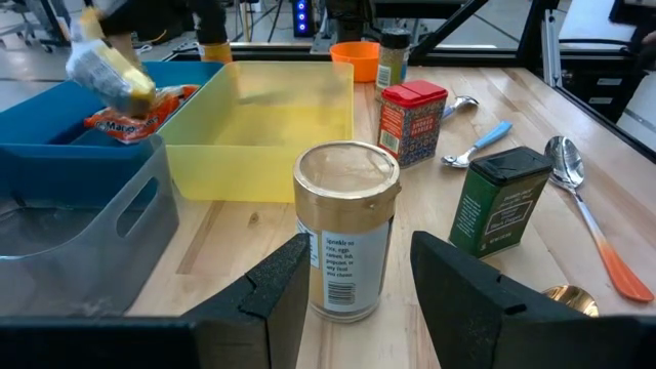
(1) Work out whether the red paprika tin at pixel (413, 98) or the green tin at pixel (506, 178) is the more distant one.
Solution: The red paprika tin
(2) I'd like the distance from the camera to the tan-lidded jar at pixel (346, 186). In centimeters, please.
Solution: 17.3 cm
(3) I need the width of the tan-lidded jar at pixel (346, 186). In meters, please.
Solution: 0.051 m
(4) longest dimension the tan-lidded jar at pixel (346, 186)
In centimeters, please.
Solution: 12.2 cm
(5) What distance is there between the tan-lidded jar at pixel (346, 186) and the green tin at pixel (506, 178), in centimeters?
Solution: 12.3 cm
